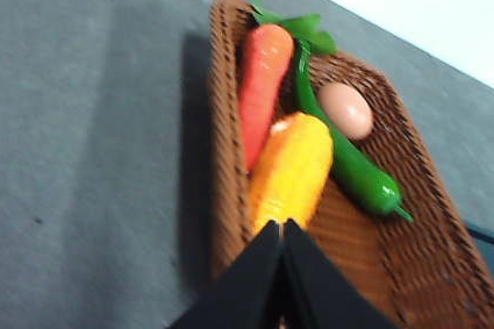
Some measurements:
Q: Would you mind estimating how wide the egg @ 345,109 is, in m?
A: Approximately 0.057 metres.
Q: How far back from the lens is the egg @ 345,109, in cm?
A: Approximately 45.9 centimetres.
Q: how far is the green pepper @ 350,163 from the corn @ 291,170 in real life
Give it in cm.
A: Approximately 10.1 centimetres.
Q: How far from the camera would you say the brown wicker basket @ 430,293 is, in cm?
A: Approximately 35.4 centimetres.
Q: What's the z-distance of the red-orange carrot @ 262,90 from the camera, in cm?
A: Approximately 38.6 centimetres.
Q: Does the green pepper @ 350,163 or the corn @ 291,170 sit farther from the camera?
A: The green pepper.
